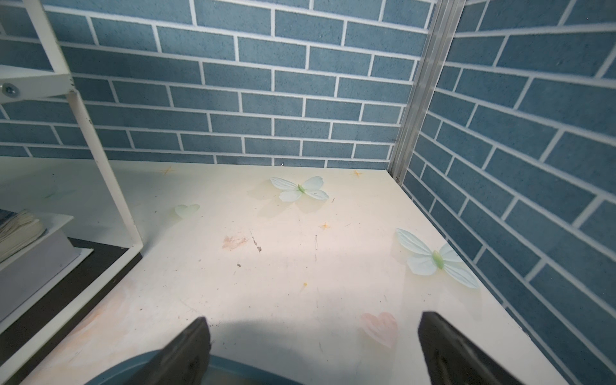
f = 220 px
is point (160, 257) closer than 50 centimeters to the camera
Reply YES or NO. YES
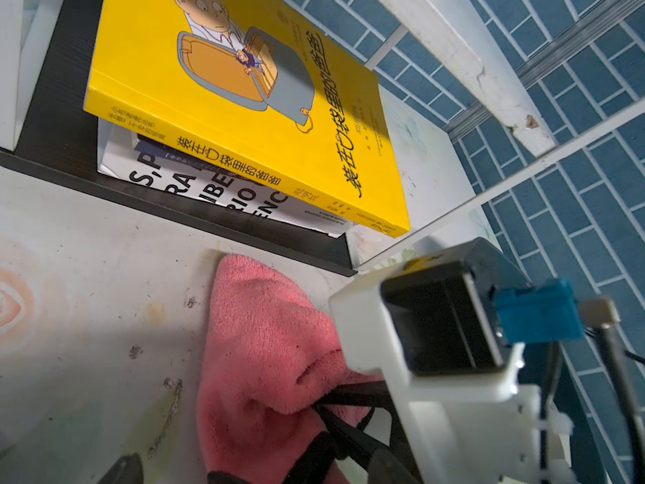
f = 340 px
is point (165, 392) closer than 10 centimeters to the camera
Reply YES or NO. NO
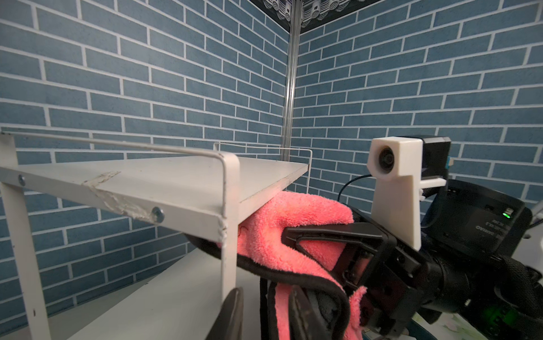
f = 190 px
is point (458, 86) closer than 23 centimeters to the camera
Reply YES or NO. NO
